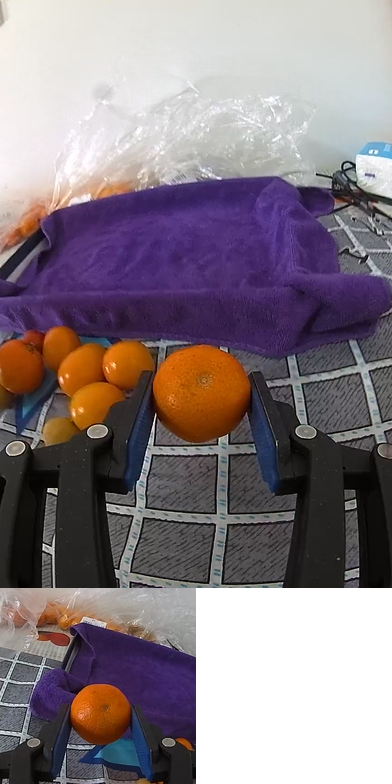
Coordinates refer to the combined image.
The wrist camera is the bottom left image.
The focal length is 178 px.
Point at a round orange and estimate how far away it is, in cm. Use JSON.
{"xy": [100, 713], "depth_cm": 9.7}
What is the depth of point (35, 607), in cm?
31.2
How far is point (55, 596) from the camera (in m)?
0.429
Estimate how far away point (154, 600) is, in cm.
42.3
